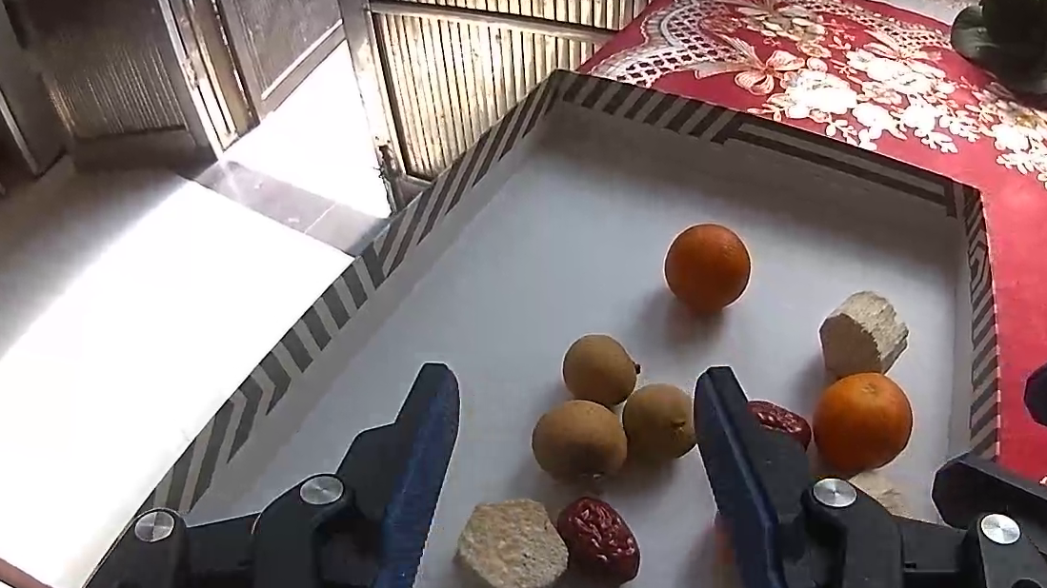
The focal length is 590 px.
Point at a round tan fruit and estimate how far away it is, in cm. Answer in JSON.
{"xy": [578, 438], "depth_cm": 16.6}
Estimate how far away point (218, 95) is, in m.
1.626
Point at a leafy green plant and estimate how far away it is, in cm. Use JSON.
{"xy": [1012, 34], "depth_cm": 37.6}
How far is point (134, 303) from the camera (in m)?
1.221
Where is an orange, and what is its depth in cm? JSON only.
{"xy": [705, 262], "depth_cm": 21.1}
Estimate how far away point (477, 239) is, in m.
0.258
